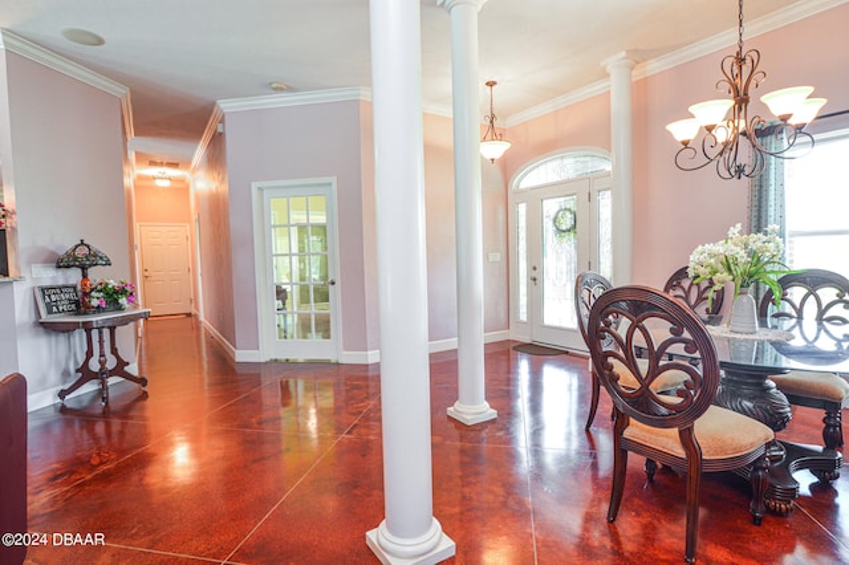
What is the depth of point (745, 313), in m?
2.31
